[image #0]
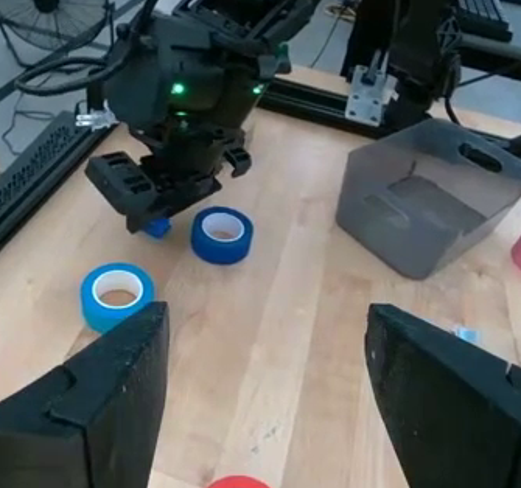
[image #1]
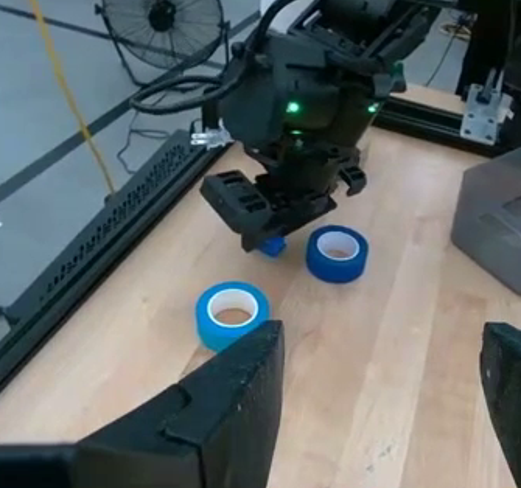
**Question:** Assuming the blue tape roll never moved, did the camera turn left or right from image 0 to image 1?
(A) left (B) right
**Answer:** A

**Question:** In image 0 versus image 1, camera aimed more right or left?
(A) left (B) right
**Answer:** B

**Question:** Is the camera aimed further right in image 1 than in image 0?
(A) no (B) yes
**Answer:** A

